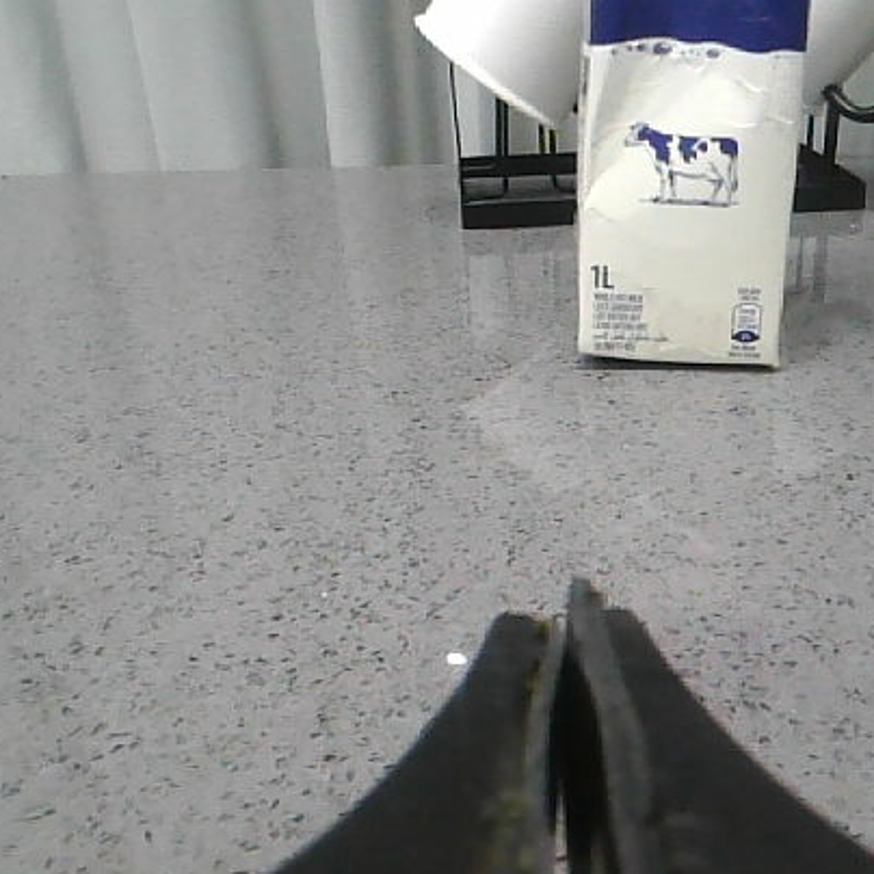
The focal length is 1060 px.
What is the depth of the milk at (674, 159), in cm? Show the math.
True size ≈ 7.2 cm
Edges: (580, 152), (795, 168)
Apparent size = sqrt((795 - 580)^2 + (168 - 152)^2) = 216 px
Distance = focal length * true size / apparent size = 1060 * 7.2 / 216 = 35.3 cm
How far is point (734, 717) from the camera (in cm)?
22.4
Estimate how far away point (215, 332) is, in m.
0.447
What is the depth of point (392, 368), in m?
0.404
